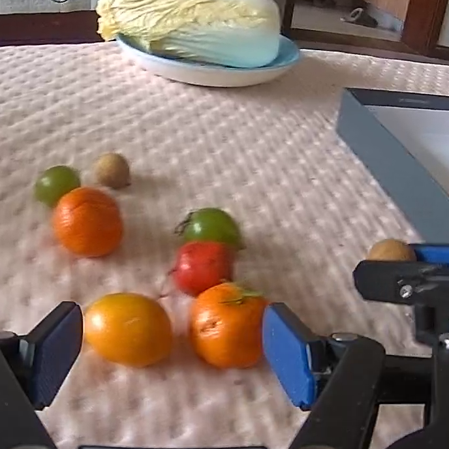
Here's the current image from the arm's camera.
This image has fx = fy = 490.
<question>To push the red fruit near (201, 262) toward the small green fruit near (61, 180), which side of the red fruit near (201, 262) does my hand go on, left or right, from the camera's view?</question>
<answer>right</answer>
<question>Does the small green fruit near (61, 180) fall inside the left half of the frame?</question>
<answer>yes</answer>
<question>If this image were projected onto a thin screen and watched from in front of the screen, would the orange fruit near (85, 218) appear to the right or left of the red fruit near (201, 262)?</question>
<answer>left</answer>
